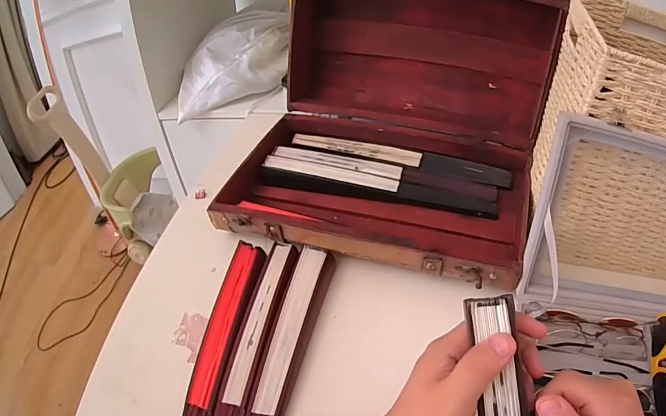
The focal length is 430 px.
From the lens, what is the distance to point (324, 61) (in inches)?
27.07

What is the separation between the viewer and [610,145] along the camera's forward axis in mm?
346

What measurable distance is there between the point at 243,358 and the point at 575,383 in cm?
31.2

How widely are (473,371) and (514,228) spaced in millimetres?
319

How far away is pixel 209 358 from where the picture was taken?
0.406 metres

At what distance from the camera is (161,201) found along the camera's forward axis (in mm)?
1447

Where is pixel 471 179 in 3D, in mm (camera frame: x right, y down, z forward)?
(190, -42, 570)

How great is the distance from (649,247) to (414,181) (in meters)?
0.320

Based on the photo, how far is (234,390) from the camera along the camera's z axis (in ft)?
1.256

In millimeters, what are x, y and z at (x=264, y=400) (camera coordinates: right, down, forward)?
(-74, 176, 374)

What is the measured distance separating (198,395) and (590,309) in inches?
16.61

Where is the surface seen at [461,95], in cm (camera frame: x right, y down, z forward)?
(18.7, -17.7, 61.6)

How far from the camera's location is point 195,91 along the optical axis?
796mm

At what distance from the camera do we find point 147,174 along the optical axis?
4.896 feet

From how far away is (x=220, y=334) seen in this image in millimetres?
422

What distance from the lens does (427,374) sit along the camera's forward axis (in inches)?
10.35
